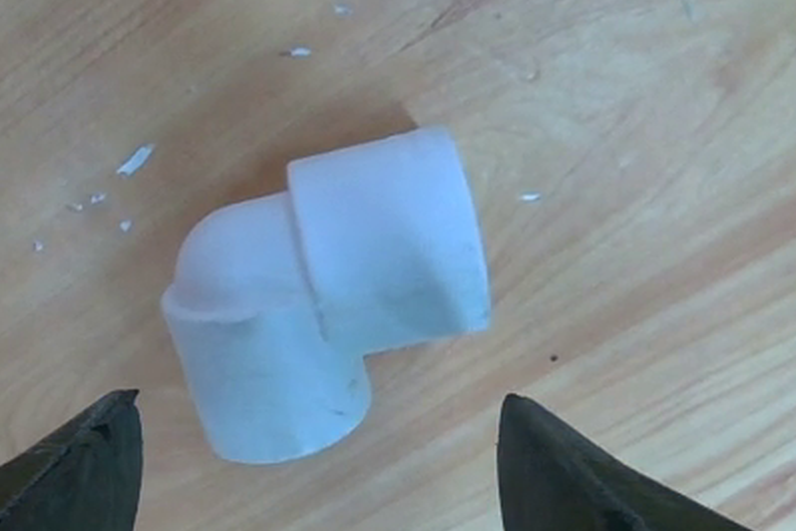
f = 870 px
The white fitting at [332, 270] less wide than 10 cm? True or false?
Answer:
true
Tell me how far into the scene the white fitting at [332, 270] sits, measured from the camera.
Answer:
0.146 m
